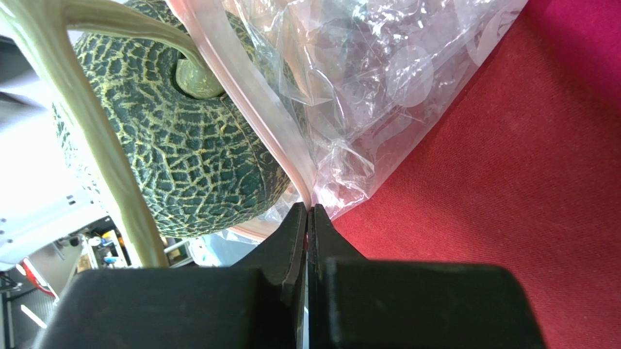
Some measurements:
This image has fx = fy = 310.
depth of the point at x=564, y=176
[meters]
about 0.098 meters
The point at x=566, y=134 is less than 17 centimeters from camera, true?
yes
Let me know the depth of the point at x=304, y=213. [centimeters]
about 12.9 centimeters
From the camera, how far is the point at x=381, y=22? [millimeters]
about 138 millimeters
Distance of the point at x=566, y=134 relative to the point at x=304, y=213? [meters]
about 0.092 meters
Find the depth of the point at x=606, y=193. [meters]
about 0.091 meters
